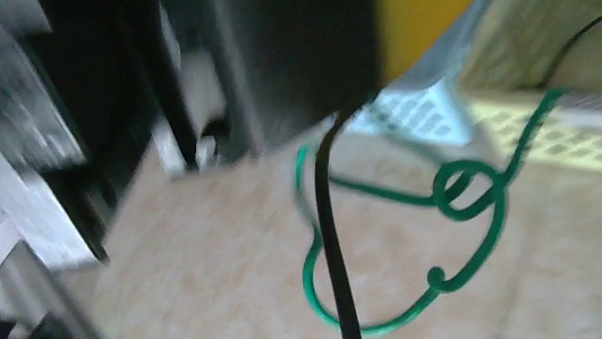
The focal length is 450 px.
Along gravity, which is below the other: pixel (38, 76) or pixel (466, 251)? Pixel (466, 251).
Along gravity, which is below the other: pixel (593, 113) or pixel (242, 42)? Pixel (593, 113).
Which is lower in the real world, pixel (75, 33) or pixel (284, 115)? Pixel (284, 115).
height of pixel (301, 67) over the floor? About 233 millimetres.
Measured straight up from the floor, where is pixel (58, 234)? About 247 millimetres.
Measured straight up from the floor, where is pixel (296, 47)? About 237 millimetres.
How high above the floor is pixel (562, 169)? About 0 millimetres.
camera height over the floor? About 283 millimetres.
